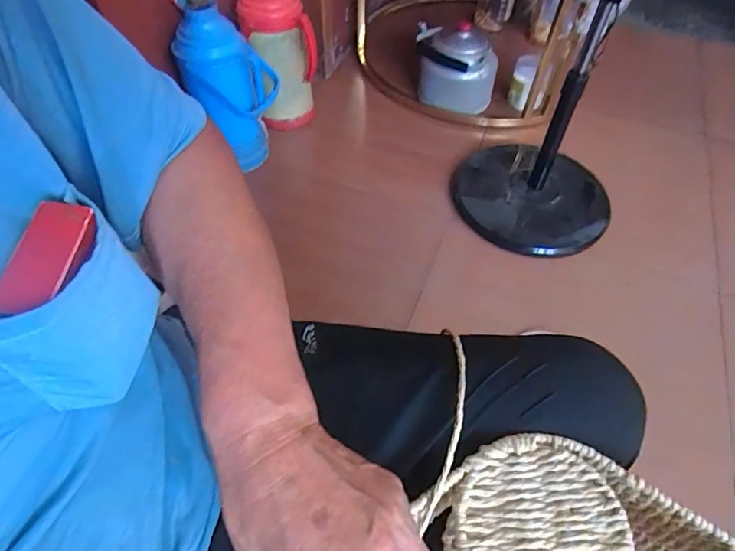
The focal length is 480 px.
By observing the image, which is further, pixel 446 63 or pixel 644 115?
pixel 644 115

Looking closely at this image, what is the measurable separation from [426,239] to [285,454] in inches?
33.90

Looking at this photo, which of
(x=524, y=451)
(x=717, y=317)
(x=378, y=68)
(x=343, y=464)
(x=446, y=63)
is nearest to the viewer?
(x=343, y=464)

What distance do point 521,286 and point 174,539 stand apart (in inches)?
34.47

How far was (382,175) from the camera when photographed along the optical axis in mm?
1161

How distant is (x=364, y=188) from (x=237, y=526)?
93.9cm

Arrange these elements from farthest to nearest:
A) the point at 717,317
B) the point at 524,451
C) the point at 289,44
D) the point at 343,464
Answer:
1. the point at 289,44
2. the point at 717,317
3. the point at 524,451
4. the point at 343,464

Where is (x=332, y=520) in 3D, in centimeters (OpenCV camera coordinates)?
(-1.7, 11.9, 23.4)

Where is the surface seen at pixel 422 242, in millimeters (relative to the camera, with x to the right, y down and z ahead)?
(125, -76, 1079)

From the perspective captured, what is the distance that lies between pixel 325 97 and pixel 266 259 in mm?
1134

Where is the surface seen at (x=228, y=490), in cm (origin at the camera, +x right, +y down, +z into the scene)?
(-7.1, 11.1, 24.9)

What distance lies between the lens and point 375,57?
1.369 metres

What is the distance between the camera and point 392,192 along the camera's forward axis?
1.119 metres

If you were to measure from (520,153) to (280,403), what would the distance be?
114.1 cm

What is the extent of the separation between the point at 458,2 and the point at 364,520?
1.827 metres

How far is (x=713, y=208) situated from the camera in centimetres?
113.9

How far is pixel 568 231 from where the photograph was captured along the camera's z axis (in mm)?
1086

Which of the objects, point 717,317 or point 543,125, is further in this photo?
point 543,125

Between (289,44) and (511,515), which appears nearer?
(511,515)

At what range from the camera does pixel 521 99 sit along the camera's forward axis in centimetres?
133.8

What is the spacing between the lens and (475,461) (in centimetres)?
32.8

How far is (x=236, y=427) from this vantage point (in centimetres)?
26.0

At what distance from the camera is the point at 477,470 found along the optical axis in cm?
32.5
